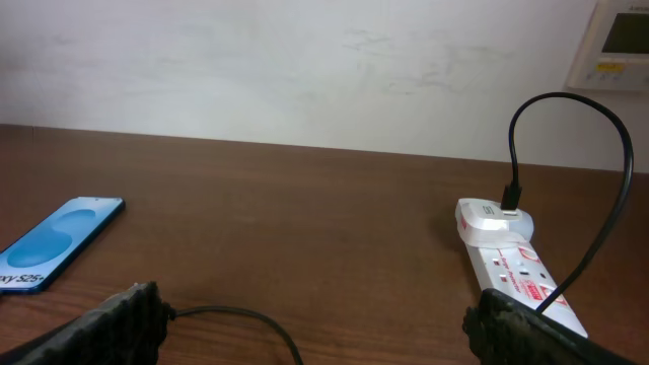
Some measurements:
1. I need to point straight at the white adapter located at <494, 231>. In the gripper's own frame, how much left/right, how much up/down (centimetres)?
Go 18 centimetres right and 12 centimetres down.
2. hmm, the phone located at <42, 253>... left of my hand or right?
Looks like left.
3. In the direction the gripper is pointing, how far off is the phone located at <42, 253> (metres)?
I'd say 0.21 metres.
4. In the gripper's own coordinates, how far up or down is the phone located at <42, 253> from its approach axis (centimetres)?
It's 14 centimetres down.
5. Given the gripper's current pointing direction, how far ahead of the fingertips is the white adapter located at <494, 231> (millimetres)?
214 millimetres ahead.
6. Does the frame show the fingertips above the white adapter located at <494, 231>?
No.
